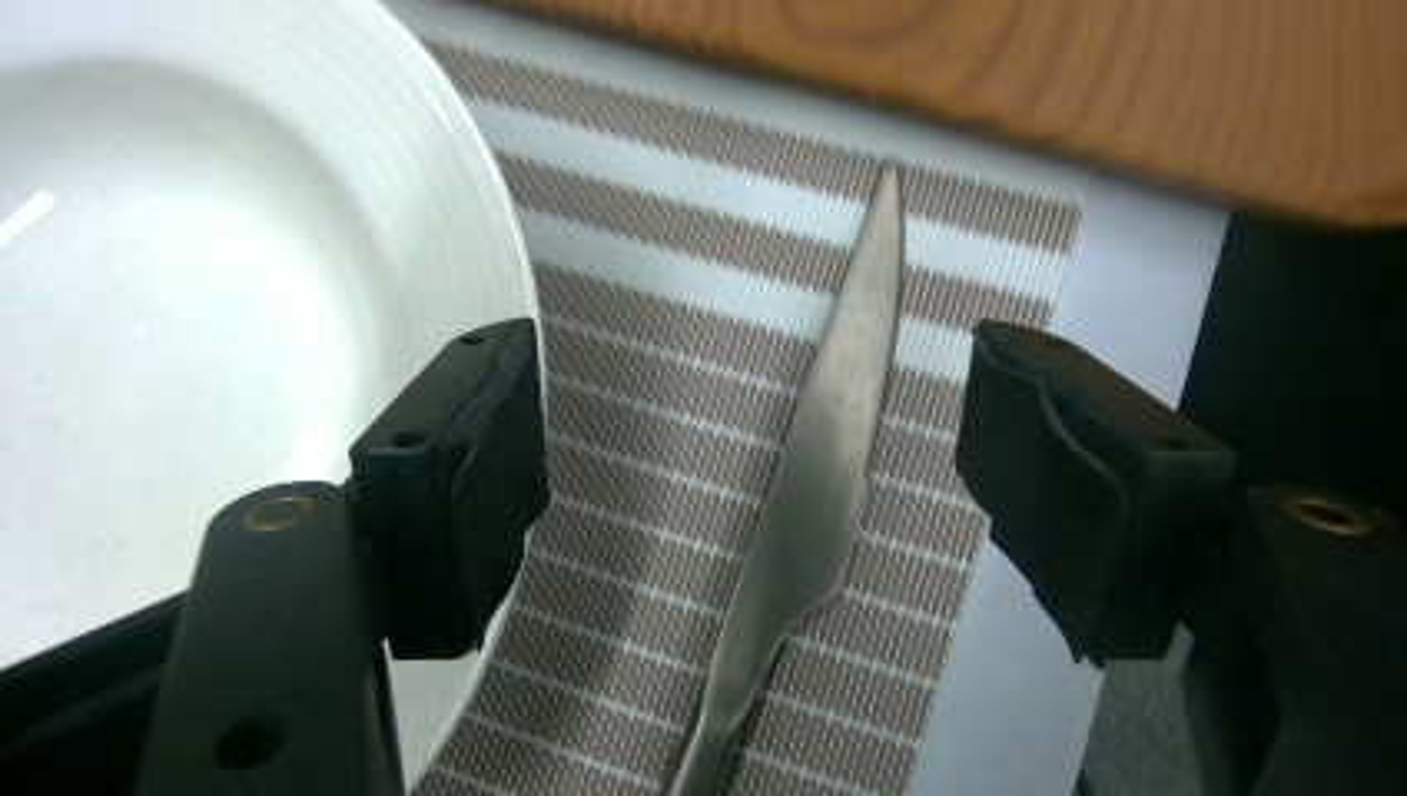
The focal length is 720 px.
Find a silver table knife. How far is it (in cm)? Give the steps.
Pixel: (837, 436)
Edge pixels: (772, 478), (861, 506)
Size in pixels = sqrt((861 - 772)^2 + (506 - 478)^2) = 93 px
Real size: about 2.0 cm
Depth = focal length * real size / size in pixels = 720 * 2.0 / 93 = 15.5 cm
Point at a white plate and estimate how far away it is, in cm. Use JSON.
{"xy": [170, 333], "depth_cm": 16.8}
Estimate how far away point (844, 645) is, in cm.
15.4
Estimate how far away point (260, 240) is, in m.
0.167
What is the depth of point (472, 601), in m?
0.076
